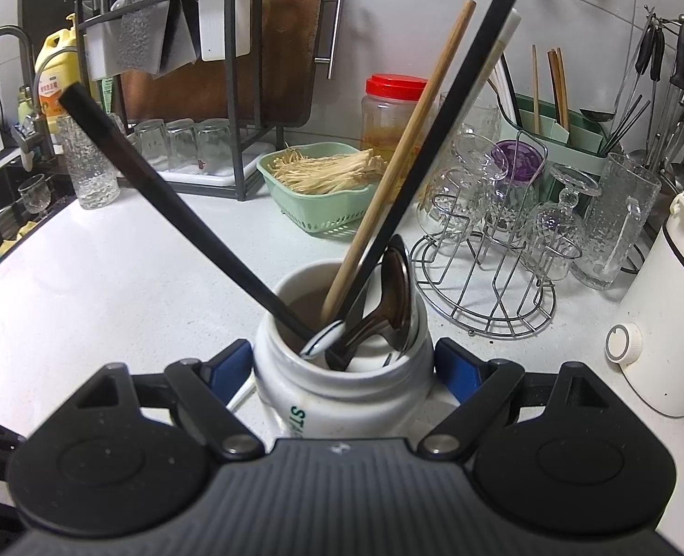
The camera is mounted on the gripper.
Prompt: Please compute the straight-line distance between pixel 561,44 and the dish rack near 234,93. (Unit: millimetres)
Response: Looks like 455 mm.

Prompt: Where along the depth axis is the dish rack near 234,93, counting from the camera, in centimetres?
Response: It's 34.4 cm away.

